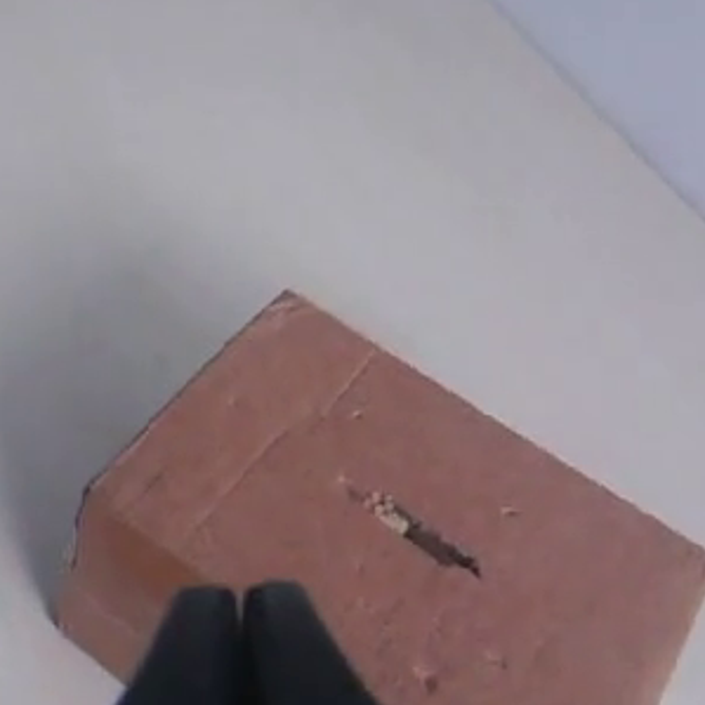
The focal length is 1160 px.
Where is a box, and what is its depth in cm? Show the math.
Position in the image: (503, 600)
Edge pixels: (124, 450), (663, 683)
Size in the image = √((663 − 124)² + (683 − 450)²) = 587 px
Physical size ≈ 19.9 cm
Depth = focal length × physical size / size in the image = 1160 × 19.9 / 587 = 39.3 cm
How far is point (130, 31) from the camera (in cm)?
75.3
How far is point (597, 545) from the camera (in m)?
0.43
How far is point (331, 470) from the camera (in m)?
0.42
